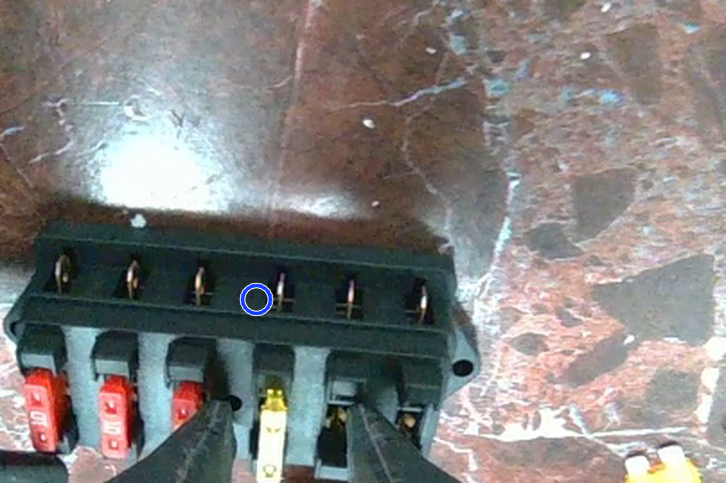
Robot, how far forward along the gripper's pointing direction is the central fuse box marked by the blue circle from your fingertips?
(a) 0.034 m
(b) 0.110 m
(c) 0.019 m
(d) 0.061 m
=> c
